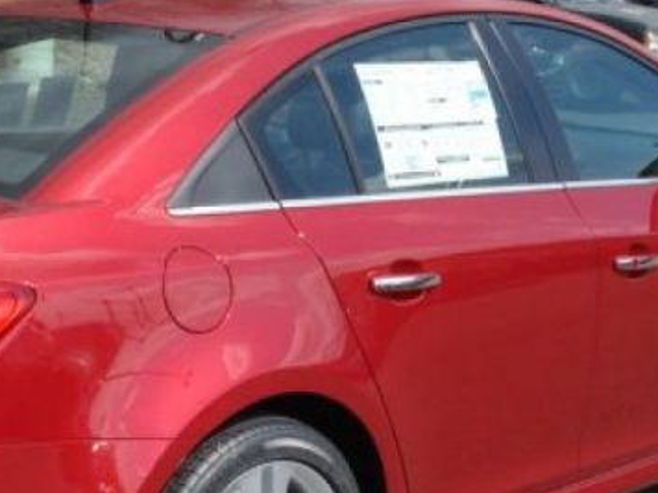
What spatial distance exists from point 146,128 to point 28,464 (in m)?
0.83

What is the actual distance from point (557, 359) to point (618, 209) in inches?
20.4

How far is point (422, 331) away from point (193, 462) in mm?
766

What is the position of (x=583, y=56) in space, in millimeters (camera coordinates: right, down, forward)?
(731, -548, 4758)

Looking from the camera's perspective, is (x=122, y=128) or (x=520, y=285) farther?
(x=520, y=285)

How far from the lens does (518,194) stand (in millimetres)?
4247

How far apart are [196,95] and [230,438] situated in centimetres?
79

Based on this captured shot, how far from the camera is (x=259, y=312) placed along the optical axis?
3445 mm

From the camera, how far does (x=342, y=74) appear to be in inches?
156

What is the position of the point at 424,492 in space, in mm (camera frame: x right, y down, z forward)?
(233, 601, 3928)

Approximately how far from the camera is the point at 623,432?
4.59 meters

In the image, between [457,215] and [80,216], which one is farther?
[457,215]

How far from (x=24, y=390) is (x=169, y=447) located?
0.34 m

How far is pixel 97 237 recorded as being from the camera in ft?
10.6

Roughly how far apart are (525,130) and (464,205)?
395mm

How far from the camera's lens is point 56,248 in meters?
3.17

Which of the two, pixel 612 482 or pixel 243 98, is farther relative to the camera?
pixel 612 482

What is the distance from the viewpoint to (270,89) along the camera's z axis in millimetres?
3764

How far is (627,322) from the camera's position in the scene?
4494mm

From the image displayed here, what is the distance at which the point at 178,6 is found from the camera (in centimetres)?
420

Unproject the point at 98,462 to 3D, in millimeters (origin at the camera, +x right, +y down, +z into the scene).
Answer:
(-453, 426, 3131)
